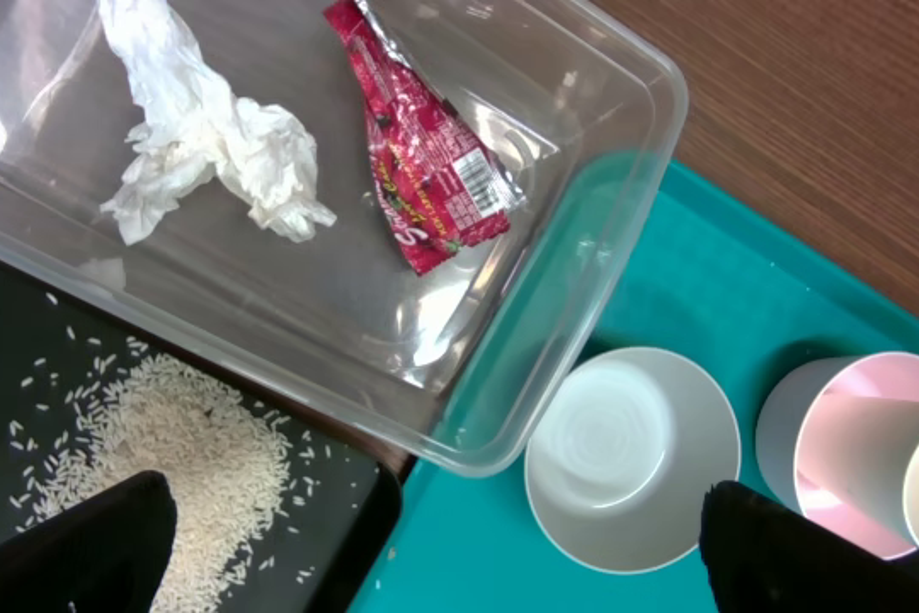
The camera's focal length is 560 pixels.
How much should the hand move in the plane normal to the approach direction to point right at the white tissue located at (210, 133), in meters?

Left 0.099 meters, up 0.035 meters.

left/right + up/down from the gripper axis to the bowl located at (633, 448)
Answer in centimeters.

Right 11.7 centimeters, down 15.0 centimeters.

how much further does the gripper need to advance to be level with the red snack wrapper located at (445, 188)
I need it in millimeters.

211 millimeters.

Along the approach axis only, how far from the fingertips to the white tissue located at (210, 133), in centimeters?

17.7 centimeters.

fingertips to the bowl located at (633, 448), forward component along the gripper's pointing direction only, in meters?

0.190 meters.

